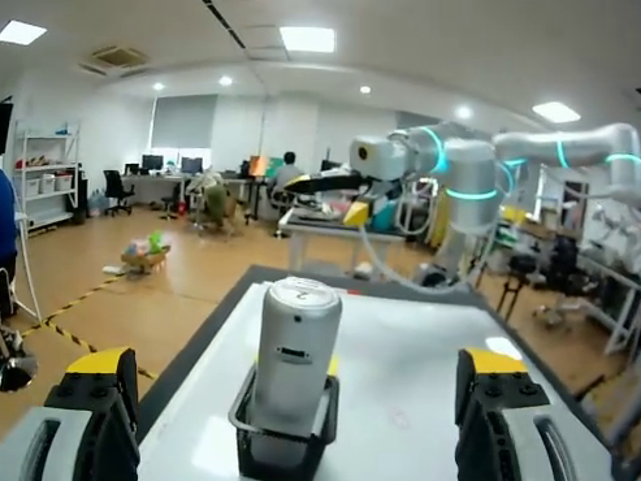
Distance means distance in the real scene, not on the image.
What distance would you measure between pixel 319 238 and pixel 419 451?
12.462ft

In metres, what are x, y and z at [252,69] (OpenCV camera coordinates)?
(-0.973, -2.568, 3.466)

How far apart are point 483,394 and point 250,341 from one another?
401 millimetres

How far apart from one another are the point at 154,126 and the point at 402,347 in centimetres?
592.4

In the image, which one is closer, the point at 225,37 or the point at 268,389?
the point at 268,389

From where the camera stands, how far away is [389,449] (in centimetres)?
23.5

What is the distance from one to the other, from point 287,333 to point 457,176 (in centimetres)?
44.3

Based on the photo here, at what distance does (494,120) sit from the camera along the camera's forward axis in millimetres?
3928

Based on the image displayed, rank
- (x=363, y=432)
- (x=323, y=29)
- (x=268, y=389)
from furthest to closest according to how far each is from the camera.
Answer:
(x=323, y=29) → (x=363, y=432) → (x=268, y=389)

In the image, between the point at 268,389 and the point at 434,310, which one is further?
the point at 434,310

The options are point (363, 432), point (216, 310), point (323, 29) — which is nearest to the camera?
point (363, 432)

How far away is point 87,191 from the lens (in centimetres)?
356.2

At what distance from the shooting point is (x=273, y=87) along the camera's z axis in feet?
14.042

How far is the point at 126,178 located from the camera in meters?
4.325

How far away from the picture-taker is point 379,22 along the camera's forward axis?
6.719 ft

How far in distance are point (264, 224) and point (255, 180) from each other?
806mm

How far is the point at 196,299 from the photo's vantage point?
1956 millimetres

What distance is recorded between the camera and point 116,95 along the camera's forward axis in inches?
140.74

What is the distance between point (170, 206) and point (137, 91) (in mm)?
2479

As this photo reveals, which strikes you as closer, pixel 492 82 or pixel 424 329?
pixel 424 329

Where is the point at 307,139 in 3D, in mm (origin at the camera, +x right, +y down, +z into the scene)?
(-213, -1781, 4644)

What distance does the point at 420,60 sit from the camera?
2747 mm

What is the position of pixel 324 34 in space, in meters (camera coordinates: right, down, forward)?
(0.087, -2.267, 2.418)
